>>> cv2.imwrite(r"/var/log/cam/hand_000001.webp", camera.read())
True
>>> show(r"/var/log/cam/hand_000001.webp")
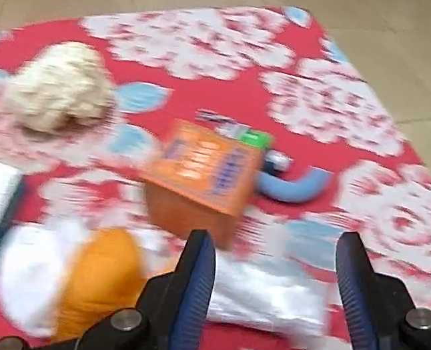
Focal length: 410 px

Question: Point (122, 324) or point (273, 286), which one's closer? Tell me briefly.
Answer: That's point (122, 324).

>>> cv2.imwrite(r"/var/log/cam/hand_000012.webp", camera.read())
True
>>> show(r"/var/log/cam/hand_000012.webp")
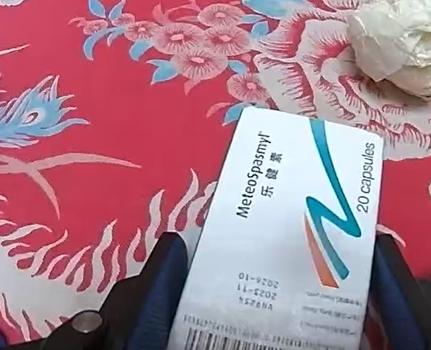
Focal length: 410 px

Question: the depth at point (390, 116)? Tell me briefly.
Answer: 0.156 metres from the camera.

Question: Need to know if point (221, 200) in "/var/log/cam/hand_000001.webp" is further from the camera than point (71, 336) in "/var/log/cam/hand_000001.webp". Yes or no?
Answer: Yes

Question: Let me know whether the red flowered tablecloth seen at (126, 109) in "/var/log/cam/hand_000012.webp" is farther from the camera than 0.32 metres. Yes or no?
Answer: No

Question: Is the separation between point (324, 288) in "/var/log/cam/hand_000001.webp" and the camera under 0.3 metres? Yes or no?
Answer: Yes

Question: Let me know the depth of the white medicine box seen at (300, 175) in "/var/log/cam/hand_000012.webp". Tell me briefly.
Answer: I'd estimate 0.122 metres.

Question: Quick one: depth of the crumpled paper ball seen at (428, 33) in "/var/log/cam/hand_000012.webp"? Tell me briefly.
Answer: 0.130 metres from the camera.

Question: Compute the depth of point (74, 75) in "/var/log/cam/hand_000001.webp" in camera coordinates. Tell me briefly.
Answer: Roughly 0.238 metres from the viewpoint.

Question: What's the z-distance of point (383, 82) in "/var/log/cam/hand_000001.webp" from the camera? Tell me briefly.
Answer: It's about 1.243 metres away.

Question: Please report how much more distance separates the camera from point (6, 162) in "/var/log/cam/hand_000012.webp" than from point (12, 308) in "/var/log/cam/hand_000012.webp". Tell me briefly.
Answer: Around 0.031 metres, I think.

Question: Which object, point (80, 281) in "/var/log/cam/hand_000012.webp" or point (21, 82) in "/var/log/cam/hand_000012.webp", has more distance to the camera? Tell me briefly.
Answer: Point (21, 82) in "/var/log/cam/hand_000012.webp" is further.

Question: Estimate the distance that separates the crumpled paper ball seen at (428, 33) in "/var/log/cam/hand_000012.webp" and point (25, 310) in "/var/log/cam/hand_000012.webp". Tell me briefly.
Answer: Roughly 0.175 metres.

